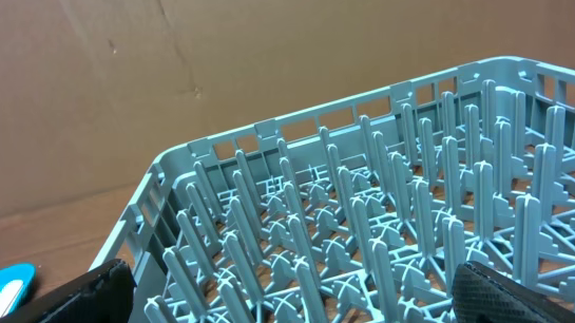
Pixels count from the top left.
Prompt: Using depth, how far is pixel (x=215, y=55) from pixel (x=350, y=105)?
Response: Roughly 24.8 centimetres.

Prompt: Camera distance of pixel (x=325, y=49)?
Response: Its depth is about 55.6 centimetres.

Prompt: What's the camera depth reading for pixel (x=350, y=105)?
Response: 45.0 centimetres or so.

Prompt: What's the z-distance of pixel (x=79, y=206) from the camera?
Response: Roughly 63.9 centimetres from the viewpoint.

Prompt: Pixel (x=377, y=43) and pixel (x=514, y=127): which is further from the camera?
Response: Pixel (x=377, y=43), by depth.

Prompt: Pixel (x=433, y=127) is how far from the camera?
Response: Maybe 47.0 centimetres.

